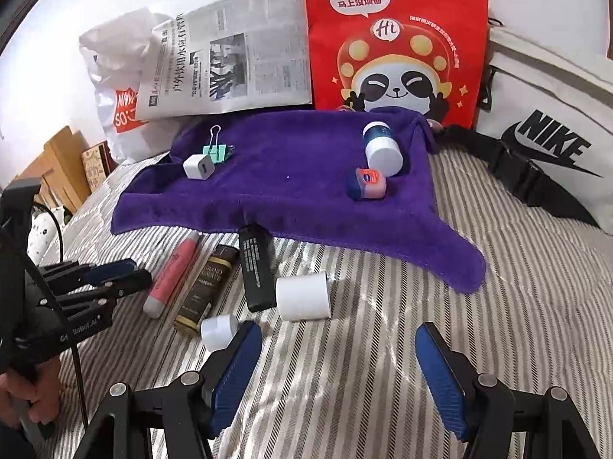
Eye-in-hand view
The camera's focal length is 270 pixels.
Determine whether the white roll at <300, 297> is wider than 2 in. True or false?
False
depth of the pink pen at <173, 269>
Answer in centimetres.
19.2 cm
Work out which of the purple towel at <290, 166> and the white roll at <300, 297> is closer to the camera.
The white roll
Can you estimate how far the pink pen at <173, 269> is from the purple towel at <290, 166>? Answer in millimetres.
172 mm
